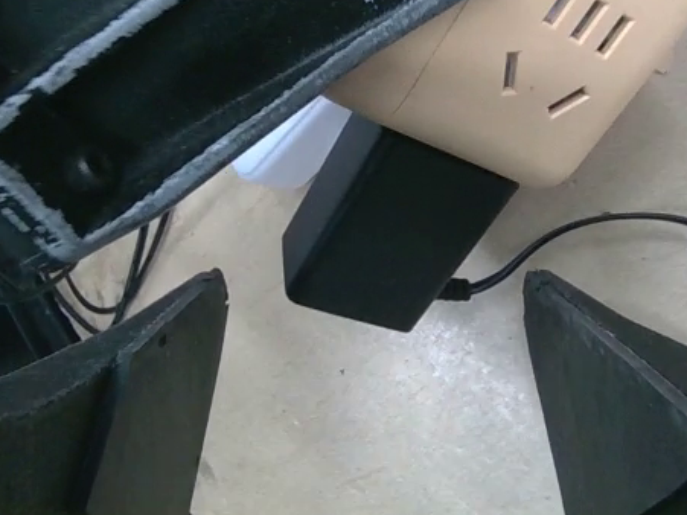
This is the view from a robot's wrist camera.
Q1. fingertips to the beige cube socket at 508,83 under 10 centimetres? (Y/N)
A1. Y

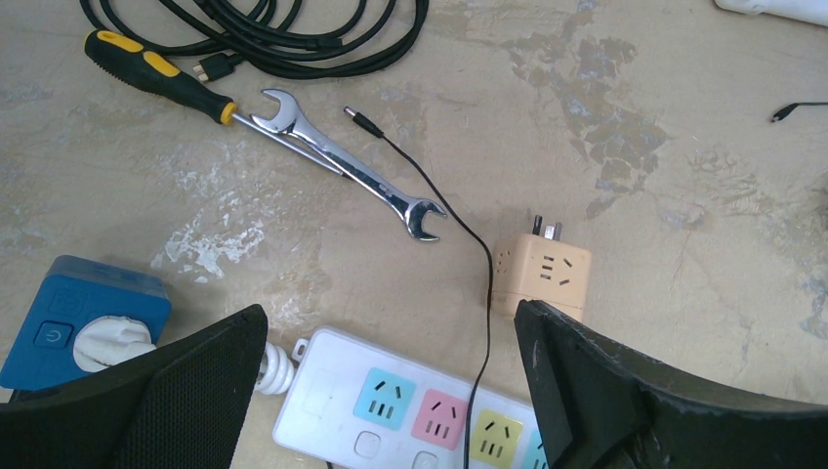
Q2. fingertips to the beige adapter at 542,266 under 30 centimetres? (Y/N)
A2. Y

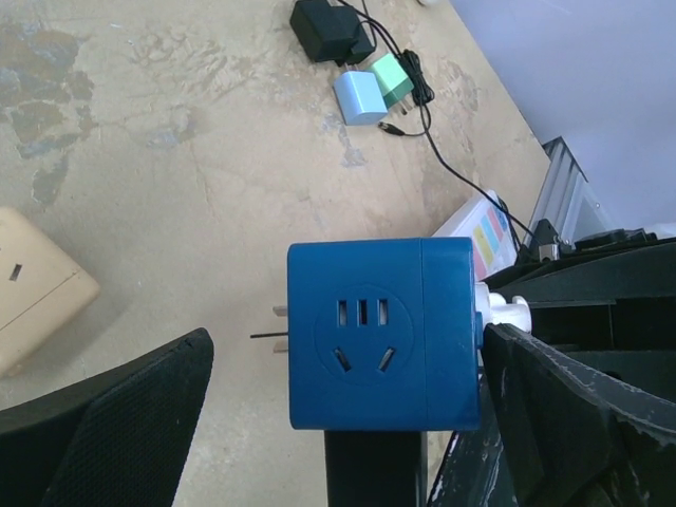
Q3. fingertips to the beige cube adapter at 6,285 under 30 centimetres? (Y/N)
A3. Y

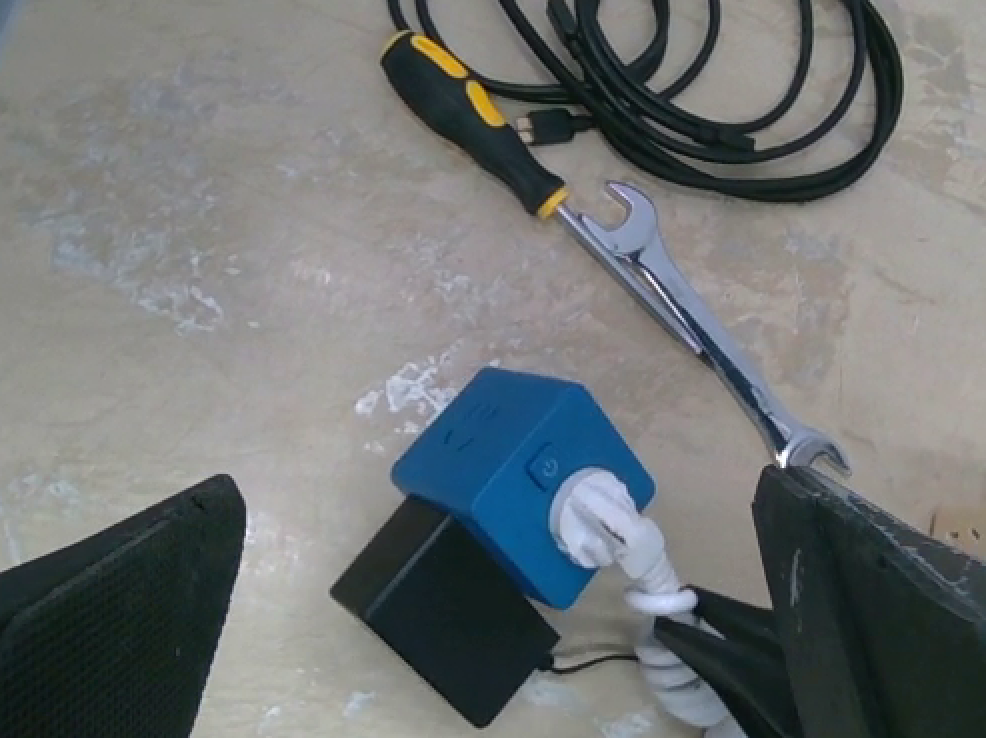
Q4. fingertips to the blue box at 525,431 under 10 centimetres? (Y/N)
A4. N

